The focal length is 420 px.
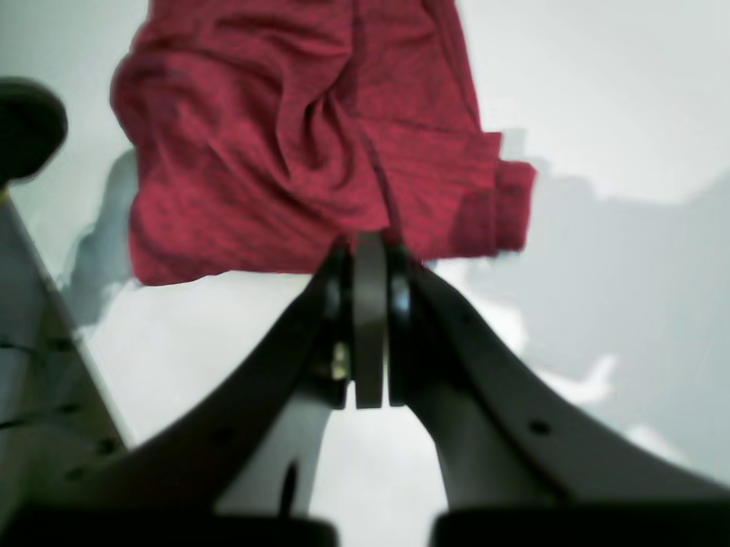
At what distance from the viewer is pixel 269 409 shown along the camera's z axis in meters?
0.061

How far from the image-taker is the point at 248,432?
2.23 inches

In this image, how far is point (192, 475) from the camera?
0.163 ft

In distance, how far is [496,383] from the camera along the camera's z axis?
0.064m

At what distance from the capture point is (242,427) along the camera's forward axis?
0.189 ft

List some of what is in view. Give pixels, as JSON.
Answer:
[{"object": "sleeve cuff", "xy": [507, 206]}, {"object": "shirt", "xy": [252, 152]}]

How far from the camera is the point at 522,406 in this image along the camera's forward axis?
0.060 meters

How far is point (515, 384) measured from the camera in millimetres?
64

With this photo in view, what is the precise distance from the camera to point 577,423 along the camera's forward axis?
57 millimetres
